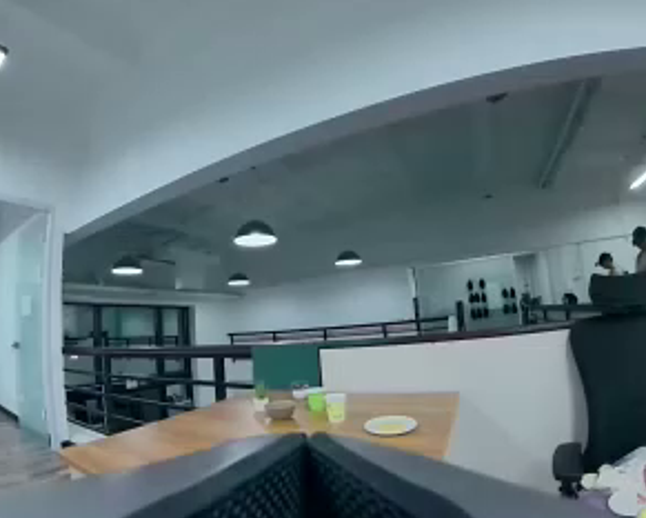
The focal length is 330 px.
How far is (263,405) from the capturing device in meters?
1.222

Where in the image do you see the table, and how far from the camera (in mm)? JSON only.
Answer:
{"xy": [196, 436], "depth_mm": 932}

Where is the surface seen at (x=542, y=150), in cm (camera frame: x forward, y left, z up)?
(431.5, -322.8, 161.5)

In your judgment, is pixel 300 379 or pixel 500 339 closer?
pixel 500 339

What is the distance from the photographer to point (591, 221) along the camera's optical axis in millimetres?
4806

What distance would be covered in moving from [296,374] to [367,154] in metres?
3.510

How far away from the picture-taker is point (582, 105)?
327.7 cm

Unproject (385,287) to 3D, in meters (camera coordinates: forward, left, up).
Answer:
(5.668, -1.069, -0.493)

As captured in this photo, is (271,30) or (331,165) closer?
(271,30)

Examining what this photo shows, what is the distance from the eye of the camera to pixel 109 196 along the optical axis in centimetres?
266.3

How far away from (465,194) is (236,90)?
455.1 centimetres

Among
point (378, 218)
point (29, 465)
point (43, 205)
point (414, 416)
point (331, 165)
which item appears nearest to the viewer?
point (414, 416)

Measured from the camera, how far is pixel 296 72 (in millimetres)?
1883

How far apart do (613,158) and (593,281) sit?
5.226 metres

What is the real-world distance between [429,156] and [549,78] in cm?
314.7

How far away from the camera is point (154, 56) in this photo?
259.8cm

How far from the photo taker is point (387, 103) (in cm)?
163.9

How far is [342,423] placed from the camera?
3.300 ft
